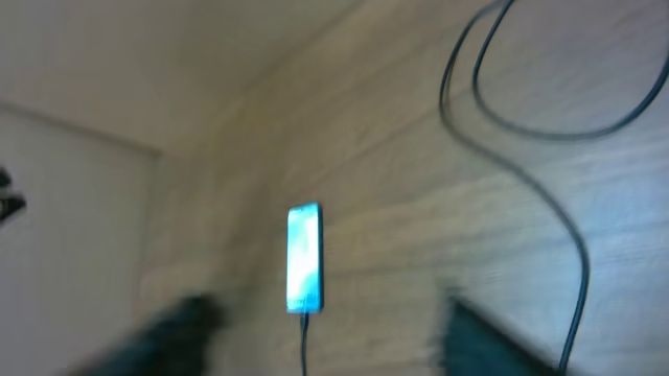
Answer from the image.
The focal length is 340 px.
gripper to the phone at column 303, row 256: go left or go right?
left

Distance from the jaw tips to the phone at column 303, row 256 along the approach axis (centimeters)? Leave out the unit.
35.8

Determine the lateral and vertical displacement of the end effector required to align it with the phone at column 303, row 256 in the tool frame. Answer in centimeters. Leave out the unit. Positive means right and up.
(-4.6, -24.3)

